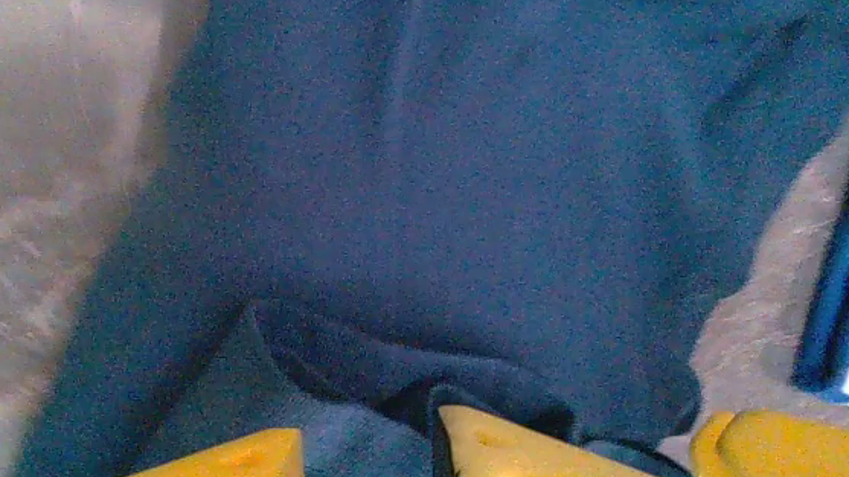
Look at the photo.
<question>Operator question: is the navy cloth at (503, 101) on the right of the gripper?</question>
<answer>Yes.</answer>
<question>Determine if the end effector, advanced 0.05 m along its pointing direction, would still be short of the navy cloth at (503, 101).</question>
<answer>Yes.</answer>
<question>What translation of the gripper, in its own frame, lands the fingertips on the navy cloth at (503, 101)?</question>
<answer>Right by 0.036 m / up by 0.031 m / forward by 0.088 m.</answer>
